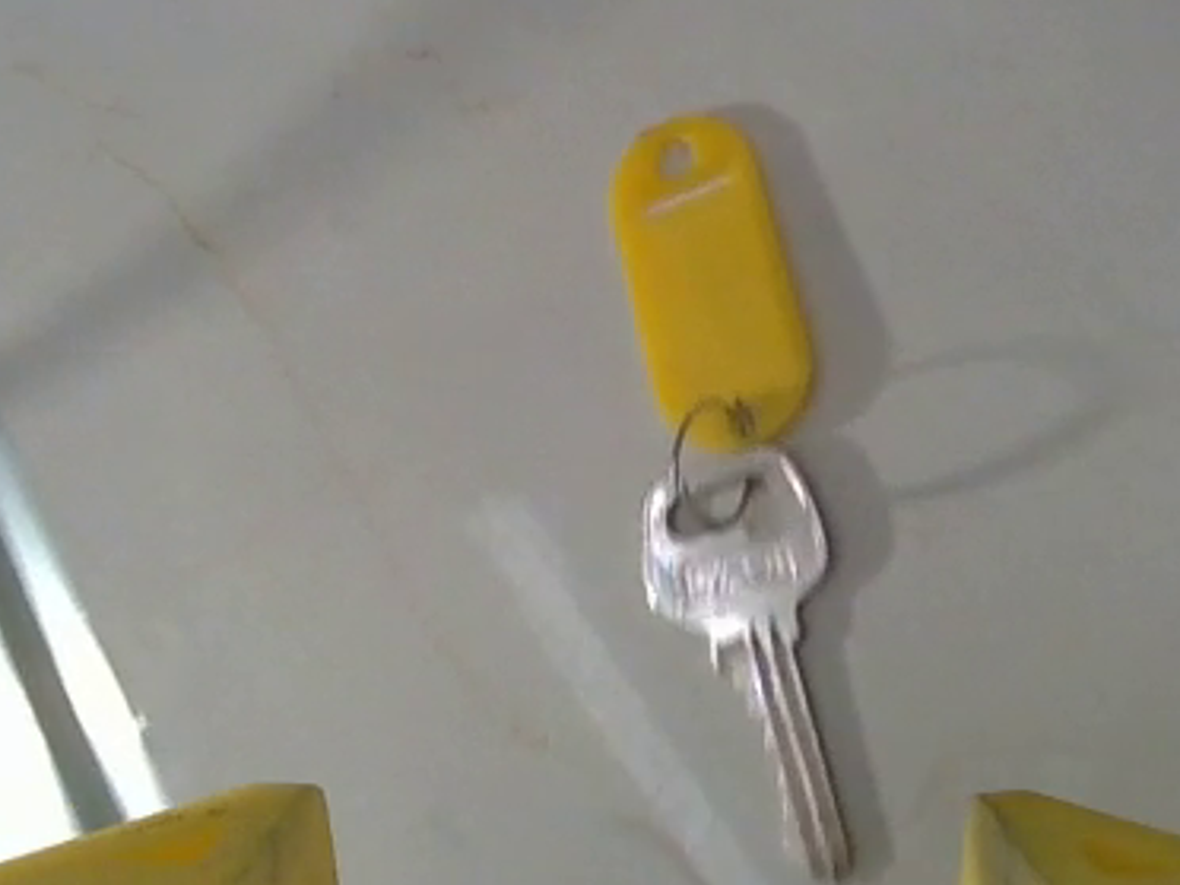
(1) I'm about to grab the yellow tag. How wide is it?
Solution: My estimate is 0.021 m.
(2) Estimate depth: the yellow tag.
Solution: 0.168 m, roughly.
